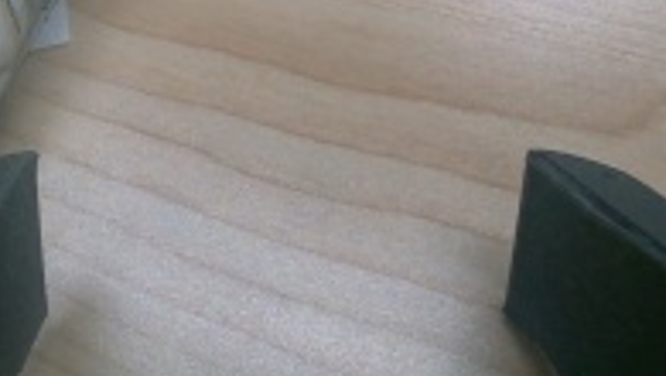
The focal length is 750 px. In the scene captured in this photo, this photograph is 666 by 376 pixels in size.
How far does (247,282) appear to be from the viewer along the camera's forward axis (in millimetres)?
109

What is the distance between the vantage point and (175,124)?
0.121m

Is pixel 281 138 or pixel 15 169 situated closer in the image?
pixel 15 169

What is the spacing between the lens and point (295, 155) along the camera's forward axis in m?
0.119

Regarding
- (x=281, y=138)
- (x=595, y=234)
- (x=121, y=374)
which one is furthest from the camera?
(x=281, y=138)

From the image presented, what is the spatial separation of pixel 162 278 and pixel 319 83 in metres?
0.043

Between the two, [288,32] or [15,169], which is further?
[288,32]

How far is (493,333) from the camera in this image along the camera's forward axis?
108 mm

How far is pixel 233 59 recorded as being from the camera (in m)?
0.128

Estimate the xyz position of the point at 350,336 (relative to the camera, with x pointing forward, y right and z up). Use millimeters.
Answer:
(106, 2, -21)

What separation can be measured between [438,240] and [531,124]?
2.6 cm

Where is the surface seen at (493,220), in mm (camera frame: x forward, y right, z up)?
(116, 23, -5)

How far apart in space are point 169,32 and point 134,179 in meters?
0.031

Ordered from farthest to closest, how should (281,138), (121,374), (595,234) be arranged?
(281,138), (121,374), (595,234)

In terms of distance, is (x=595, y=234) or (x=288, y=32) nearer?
(x=595, y=234)

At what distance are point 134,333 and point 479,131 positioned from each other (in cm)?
6.3

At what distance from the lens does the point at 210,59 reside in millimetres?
128

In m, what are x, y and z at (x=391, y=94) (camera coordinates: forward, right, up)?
(0.126, 0.009, 0.016)

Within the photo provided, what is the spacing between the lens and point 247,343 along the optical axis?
104 mm

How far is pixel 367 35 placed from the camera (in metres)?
0.132

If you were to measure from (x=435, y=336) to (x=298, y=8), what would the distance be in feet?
0.207

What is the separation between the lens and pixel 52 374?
10.0 cm
